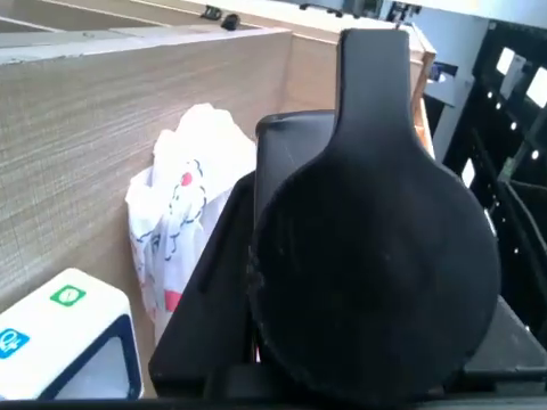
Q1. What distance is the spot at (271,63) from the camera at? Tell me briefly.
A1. It's roughly 57.1 cm from the lens.

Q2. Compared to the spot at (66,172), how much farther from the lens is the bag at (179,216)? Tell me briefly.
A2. Something like 9.1 cm.

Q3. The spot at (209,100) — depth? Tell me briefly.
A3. The depth is 40.0 cm.

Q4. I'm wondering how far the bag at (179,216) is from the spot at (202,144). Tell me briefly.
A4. ~6.9 cm

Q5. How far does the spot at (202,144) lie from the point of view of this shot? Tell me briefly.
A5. Roughly 34.0 cm.

